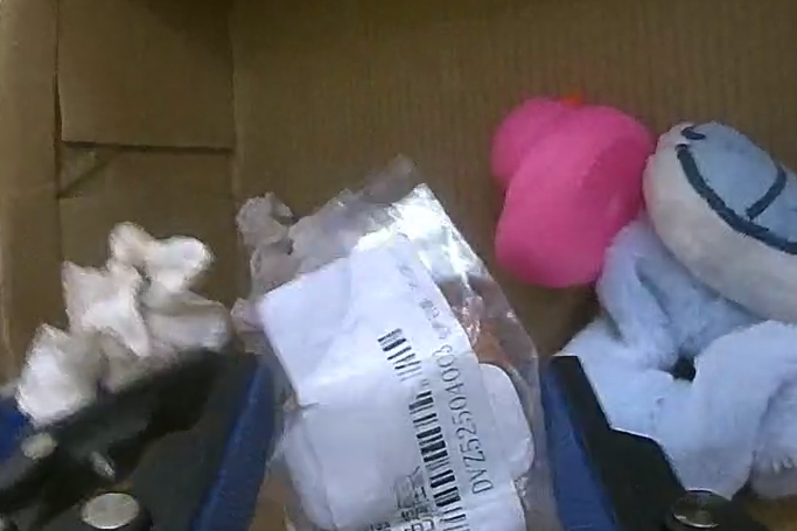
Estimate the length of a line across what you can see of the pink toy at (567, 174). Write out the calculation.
Actual size ≈ 4.6 cm
Edge pixels: (546, 288), (581, 103)
Apparent size = √((581 − 546)² + (288 − 103)²) = 188 px
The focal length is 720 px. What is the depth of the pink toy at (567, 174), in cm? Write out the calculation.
Depth = focal length × actual size ÷ apparent size = 720 × 4.6 ÷ 188 = 17.6 cm
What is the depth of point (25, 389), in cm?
14.2
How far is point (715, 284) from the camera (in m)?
0.145
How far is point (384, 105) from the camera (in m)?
0.242
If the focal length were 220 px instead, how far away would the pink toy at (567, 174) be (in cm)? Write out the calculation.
Depth = focal length × actual size ÷ apparent size = 220 × 4.6 ÷ 188 = 5.4 cm
